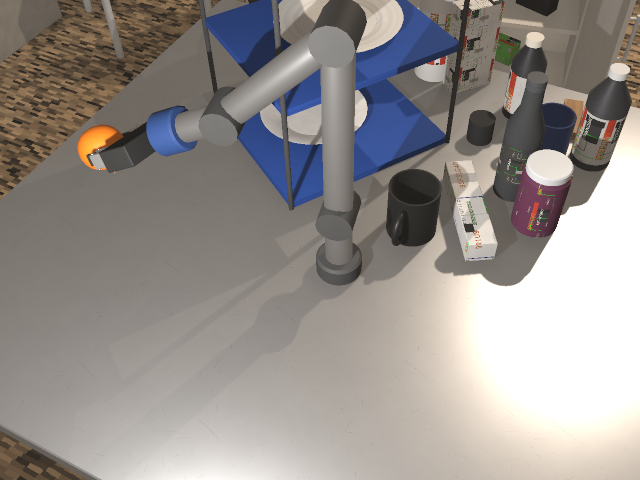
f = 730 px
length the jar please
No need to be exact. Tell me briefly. Best guess, 14 cm.
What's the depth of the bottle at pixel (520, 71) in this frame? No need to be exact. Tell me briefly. I'd say 128 cm.
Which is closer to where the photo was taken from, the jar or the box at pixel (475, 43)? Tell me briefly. The jar, by the look of it.
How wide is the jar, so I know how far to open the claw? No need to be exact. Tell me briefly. About 7 cm across.
